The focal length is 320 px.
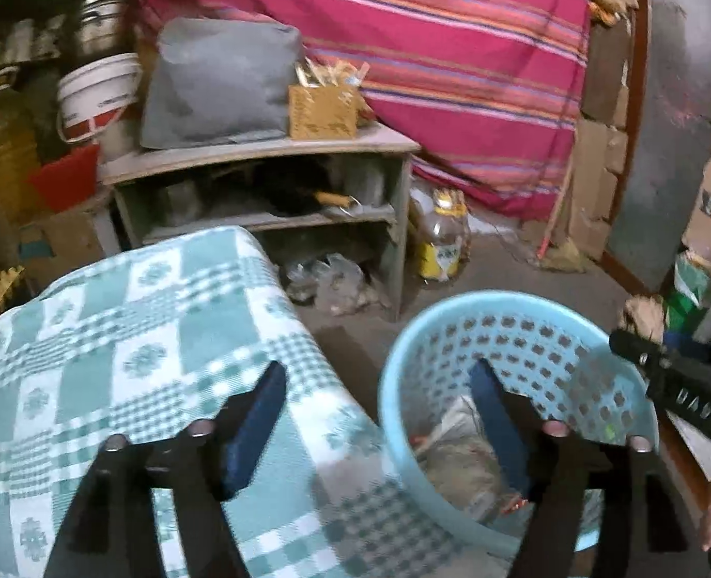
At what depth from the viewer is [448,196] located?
1037mm

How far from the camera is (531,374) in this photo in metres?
0.32

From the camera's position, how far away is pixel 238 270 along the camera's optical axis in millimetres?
359

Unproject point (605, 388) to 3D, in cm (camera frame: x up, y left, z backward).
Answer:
(-10.2, -25.0, -23.7)

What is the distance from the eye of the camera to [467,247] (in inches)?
53.14

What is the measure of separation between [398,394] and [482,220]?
1395mm

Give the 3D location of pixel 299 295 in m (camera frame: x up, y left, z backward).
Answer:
(-0.020, 0.175, -0.997)

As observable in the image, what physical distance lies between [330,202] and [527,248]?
115.1 cm

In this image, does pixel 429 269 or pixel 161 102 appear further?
pixel 429 269

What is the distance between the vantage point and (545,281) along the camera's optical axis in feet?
3.93

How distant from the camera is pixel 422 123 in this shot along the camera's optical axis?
0.98 m

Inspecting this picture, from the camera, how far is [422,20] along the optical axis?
2.503 ft

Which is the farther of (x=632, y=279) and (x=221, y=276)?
(x=632, y=279)

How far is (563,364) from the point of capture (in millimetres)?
288

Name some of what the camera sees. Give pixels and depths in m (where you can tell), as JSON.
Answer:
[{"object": "brown paper", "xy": [645, 312]}, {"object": "green-and-white checked cloth", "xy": [119, 343], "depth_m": 0.265}, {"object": "basket", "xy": [393, 369], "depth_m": 0.221}]

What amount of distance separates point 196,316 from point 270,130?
1.856 feet

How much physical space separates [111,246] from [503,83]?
4.473ft

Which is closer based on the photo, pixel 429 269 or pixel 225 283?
pixel 225 283
